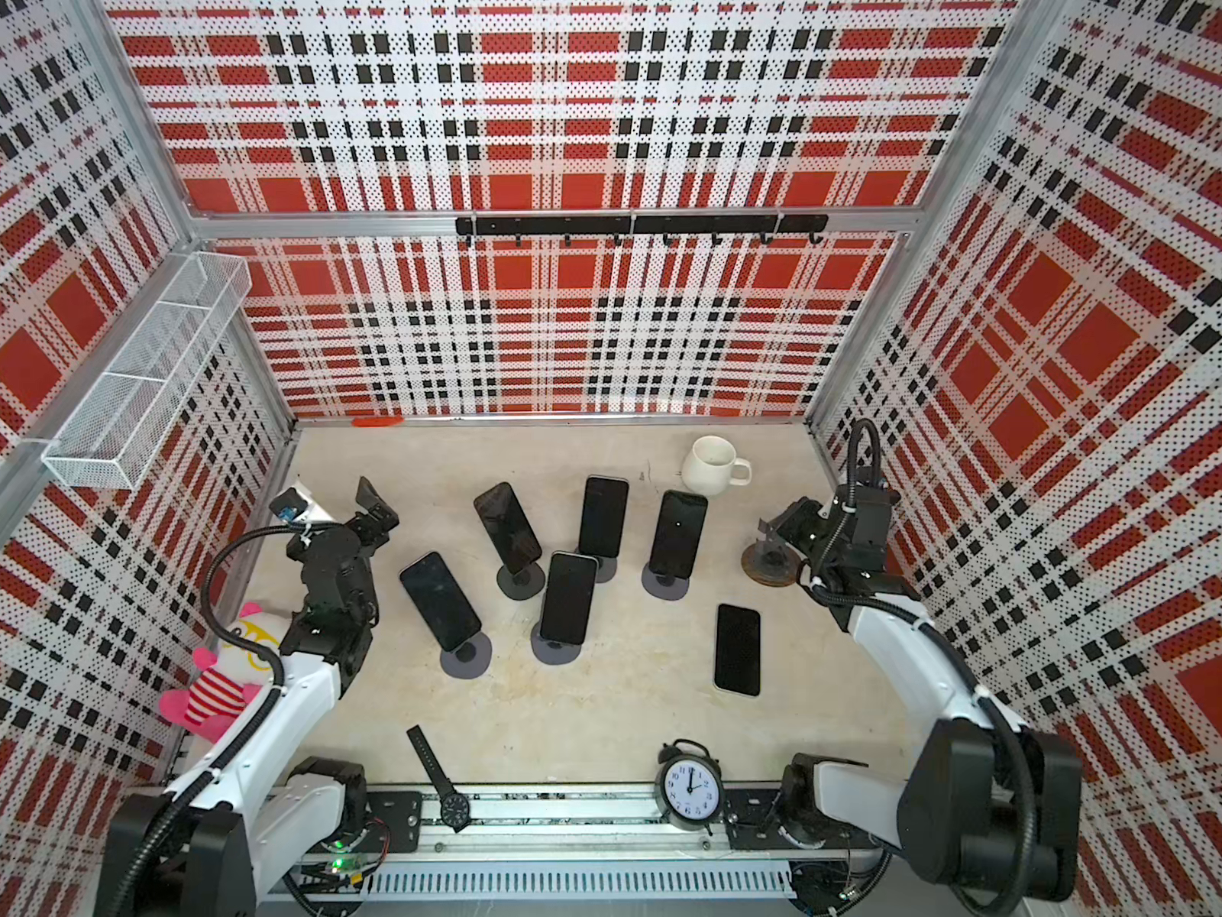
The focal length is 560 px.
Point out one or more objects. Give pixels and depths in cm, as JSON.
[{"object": "purple stand", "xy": [661, 586], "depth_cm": 97.3}, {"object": "black hook rail", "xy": [567, 227], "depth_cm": 89.0}, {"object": "black wrist watch", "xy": [455, 808], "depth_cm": 75.8}, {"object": "black alarm clock", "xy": [688, 785], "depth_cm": 75.6}, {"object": "white wire mesh basket", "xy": [111, 436], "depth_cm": 69.5}]
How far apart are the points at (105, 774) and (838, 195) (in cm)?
136.4
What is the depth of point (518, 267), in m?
0.995
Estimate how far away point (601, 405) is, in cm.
127.5
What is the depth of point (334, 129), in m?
0.820
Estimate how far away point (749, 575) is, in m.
0.916
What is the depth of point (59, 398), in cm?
67.1
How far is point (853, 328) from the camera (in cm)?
108.2
